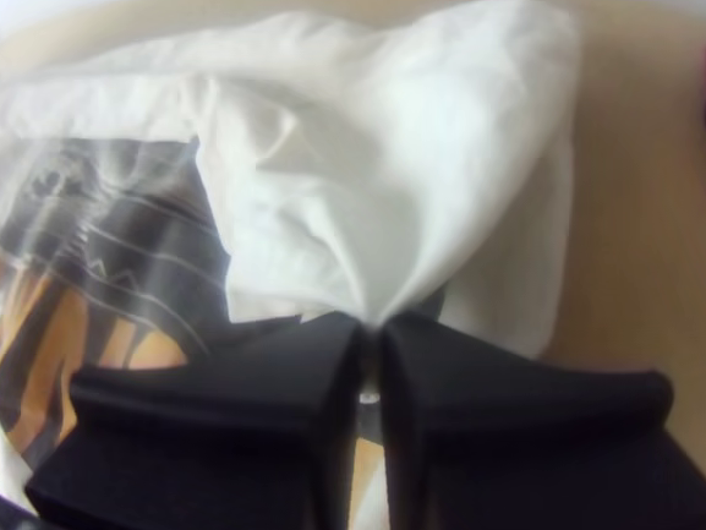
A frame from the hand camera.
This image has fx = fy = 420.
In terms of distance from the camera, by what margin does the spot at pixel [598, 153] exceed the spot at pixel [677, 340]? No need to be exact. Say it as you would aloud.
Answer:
five centimetres
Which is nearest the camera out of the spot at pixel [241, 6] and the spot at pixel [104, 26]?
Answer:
the spot at pixel [241, 6]
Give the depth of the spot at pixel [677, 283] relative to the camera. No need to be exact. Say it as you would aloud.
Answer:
sixteen centimetres
